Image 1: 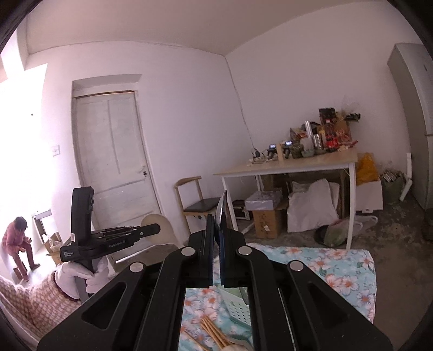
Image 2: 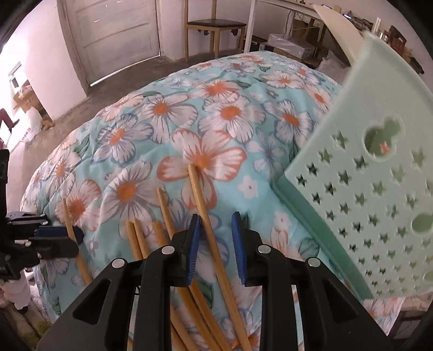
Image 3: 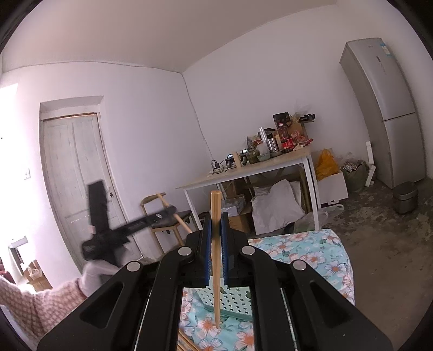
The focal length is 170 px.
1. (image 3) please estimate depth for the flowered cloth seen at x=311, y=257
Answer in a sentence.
The range from the camera to the flowered cloth seen at x=311, y=257 is 0.37 meters.
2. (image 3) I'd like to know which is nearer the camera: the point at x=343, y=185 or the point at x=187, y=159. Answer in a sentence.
Checking the point at x=343, y=185 against the point at x=187, y=159, the one with less depth is the point at x=343, y=185.
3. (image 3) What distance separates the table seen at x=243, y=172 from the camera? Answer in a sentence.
The distance from the camera to the table seen at x=243, y=172 comes out to 1.20 meters.
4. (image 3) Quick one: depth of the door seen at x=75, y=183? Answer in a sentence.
The door seen at x=75, y=183 lies at roughly 1.36 meters from the camera.
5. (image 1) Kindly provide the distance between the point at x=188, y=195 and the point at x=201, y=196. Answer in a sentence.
Taking depth into account, the point at x=188, y=195 and the point at x=201, y=196 are 0.17 meters apart.
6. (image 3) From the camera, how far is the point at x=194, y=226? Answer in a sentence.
The point at x=194, y=226 lies at roughly 2.32 meters from the camera.
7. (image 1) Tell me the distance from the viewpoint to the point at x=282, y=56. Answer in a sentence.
The point at x=282, y=56 has a depth from the camera of 1.81 meters.
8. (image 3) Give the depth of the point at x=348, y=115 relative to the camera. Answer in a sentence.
The point at x=348, y=115 sits 1.50 meters from the camera.
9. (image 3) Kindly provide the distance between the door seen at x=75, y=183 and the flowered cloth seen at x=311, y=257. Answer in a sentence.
From the door seen at x=75, y=183 to the flowered cloth seen at x=311, y=257 it is 2.06 meters.
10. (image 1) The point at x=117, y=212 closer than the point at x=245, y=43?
yes
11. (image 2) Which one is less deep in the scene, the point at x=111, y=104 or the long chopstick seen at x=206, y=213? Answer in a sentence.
Looking at the point at x=111, y=104 and the long chopstick seen at x=206, y=213, what sits nearer the lens is the long chopstick seen at x=206, y=213.
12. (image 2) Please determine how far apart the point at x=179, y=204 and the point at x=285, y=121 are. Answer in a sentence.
The vector from the point at x=179, y=204 to the point at x=285, y=121 has a length of 0.14 meters.
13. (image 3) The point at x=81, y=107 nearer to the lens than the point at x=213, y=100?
yes
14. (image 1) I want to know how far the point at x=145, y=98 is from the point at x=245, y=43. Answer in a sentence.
The point at x=245, y=43 lies at a distance from the point at x=145, y=98 of about 2.02 meters.
